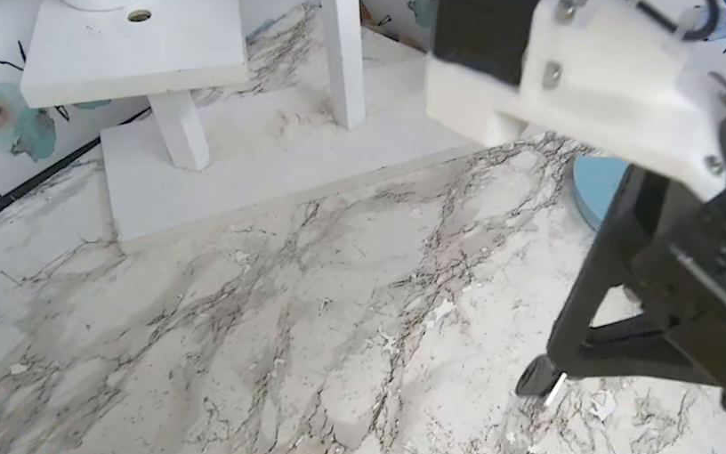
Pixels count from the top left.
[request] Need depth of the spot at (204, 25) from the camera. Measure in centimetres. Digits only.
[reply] 50.1
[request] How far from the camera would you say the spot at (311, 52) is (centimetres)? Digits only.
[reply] 74.4
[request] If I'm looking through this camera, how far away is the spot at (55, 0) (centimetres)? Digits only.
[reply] 52.6
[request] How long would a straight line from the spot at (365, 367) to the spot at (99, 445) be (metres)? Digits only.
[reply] 0.194
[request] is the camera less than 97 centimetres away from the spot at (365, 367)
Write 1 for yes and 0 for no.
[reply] 1
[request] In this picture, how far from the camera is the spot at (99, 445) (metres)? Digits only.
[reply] 0.470
